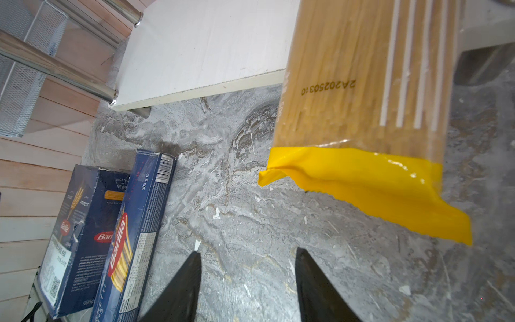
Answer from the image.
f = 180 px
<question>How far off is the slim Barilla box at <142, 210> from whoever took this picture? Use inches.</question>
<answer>10.2 in</answer>
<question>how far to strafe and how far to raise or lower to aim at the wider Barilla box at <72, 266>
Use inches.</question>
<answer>left by 9.8 in and down by 6.1 in</answer>
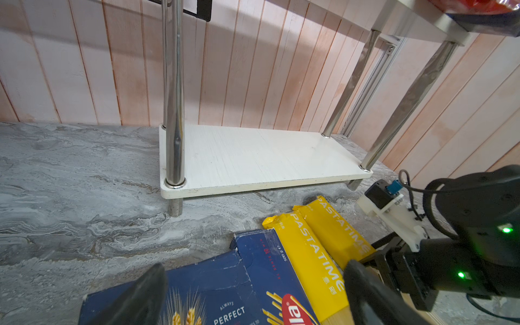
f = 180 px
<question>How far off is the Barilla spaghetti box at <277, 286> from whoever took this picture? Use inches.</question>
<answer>8.6 in</answer>
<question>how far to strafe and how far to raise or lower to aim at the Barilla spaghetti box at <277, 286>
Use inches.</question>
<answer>right by 1.0 in and down by 5.1 in</answer>
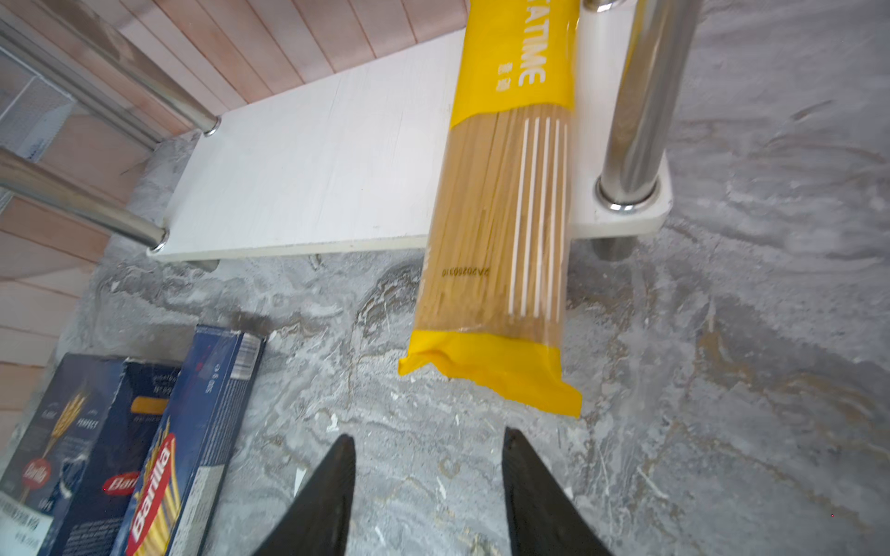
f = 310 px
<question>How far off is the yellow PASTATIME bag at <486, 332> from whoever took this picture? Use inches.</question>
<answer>5.9 in</answer>
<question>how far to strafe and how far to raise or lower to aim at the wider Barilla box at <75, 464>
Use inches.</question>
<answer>left by 11.8 in and down by 6.5 in</answer>
